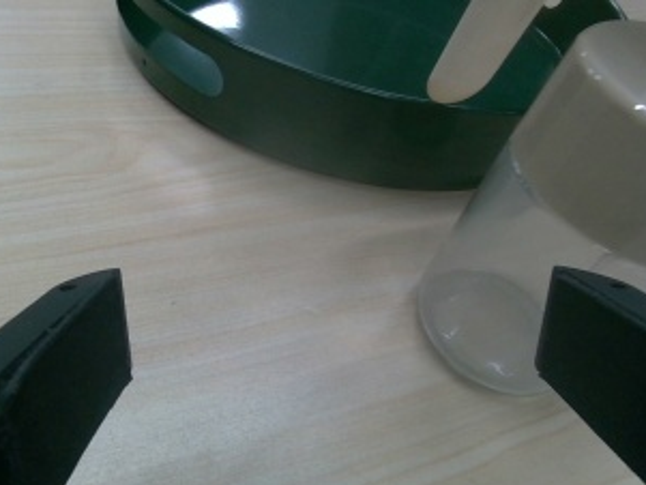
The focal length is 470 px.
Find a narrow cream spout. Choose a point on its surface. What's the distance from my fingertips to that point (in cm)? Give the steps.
Where the fingertips would meet: pixel (327, 288), depth ~ 11.4 cm
Narrow cream spout: pixel (494, 22), depth ~ 13.9 cm
Forward = object depth - fingertip depth = 13.9 - 11.4 = 2.5 cm
Right of the fingertips ~ 5.3 cm
Down from the fingertips ~ -7.8 cm
Total distance = sqrt(forward**2 + right**2 + down**2) = sqrt(2.5**2 + 5.3**2 + (-7.8)**2) = 9.8 cm
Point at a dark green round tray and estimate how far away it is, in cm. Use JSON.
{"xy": [299, 74], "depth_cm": 18.1}
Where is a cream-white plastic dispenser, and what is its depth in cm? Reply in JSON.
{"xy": [608, 198], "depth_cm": 9.8}
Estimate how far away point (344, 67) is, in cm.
28.0
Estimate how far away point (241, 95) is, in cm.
20.0
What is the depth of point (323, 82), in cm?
18.1
